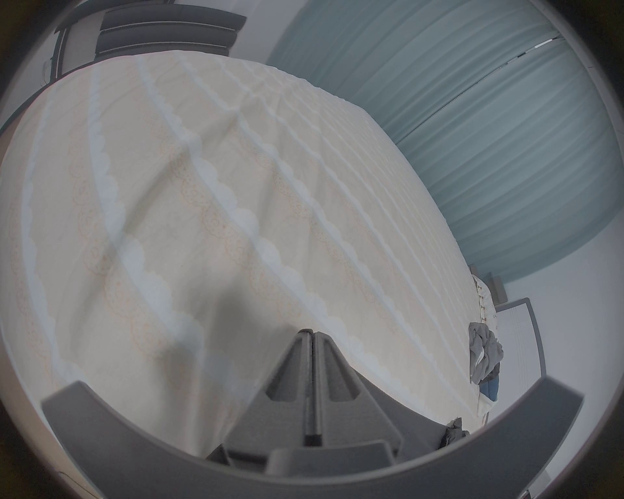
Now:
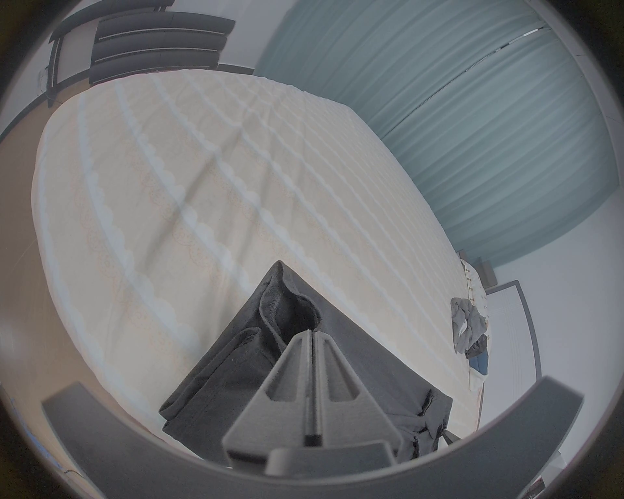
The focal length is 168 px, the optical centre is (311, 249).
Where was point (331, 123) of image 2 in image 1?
[349, 123]
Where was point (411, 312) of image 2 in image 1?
[440, 355]
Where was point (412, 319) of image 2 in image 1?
[440, 364]
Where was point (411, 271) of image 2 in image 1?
[440, 304]
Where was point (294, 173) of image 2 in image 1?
[312, 180]
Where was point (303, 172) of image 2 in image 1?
[322, 179]
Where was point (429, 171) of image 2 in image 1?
[444, 181]
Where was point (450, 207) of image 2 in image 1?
[464, 220]
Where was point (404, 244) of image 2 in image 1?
[433, 271]
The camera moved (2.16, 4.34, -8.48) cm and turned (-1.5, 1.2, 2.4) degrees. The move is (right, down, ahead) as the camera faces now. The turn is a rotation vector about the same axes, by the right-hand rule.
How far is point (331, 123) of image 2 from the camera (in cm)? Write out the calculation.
In image 1: (349, 123)
Lens distortion: too large to triangulate
Depth by eye ~ 52.3 cm
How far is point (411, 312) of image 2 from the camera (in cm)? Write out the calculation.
In image 1: (440, 355)
Lens distortion: too large to triangulate
Depth by eye ~ 32.8 cm
